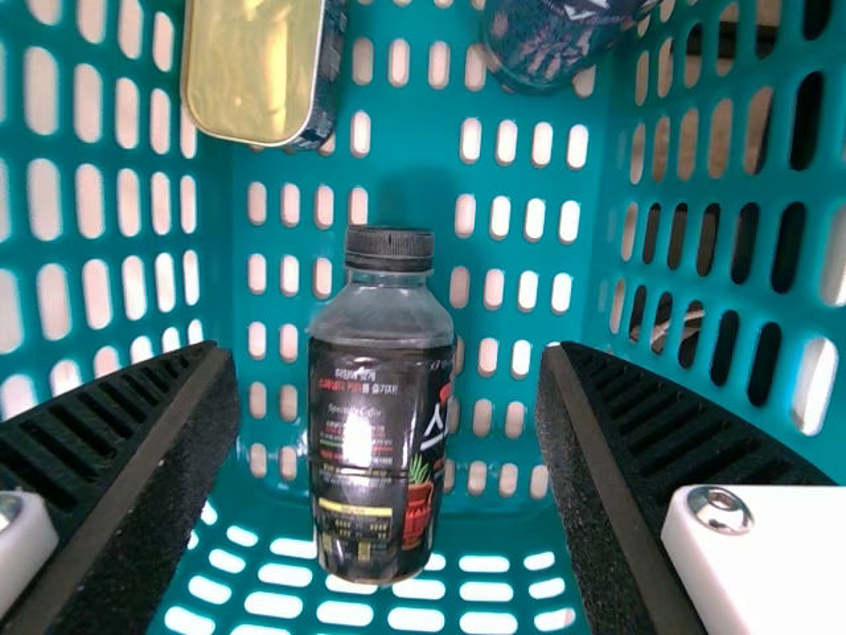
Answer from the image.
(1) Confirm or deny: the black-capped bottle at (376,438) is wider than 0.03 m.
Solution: yep
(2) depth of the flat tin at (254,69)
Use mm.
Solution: 210 mm
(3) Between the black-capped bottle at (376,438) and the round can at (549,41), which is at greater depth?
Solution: the black-capped bottle
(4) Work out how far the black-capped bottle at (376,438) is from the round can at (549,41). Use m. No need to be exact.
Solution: 0.16 m
